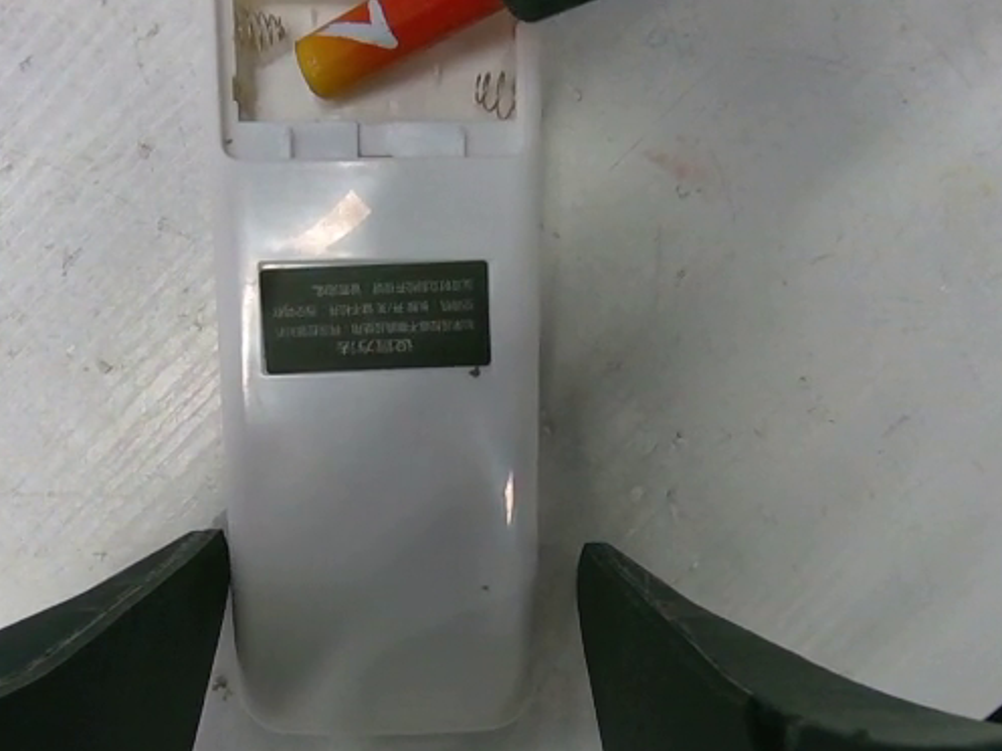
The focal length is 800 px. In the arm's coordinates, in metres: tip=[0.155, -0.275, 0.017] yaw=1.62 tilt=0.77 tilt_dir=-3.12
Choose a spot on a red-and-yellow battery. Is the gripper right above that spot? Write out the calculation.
Red-and-yellow battery: pixel (427, 7)
Where the gripper would land: (399, 556)
Offset right in the picture: about 0.003 m
Offset up in the picture: about 0.091 m
Picture right, in the arm's axes = (cos(yaw), sin(yaw)) = (cos(1.62), sin(1.62)) = (-0.049, 0.999)
Picture up, in the arm's axes = (-sin(yaw), cos(yaw)) = (-0.999, -0.049)
Move = offset right * picture right + offset up * picture up = 0.003 * (-0.049, 0.999) + 0.091 * (-0.999, -0.049) = (-0.091, -0.001) m
New position = tip + move = (0.155, -0.275) + (-0.091, -0.001) = (0.064, -0.276) m
Distance to move = sqrt((-0.091)^2 + (-0.001)^2) = 0.091 m
Lined up (within 0.02 m)? 0.091 >= 0.02, so no
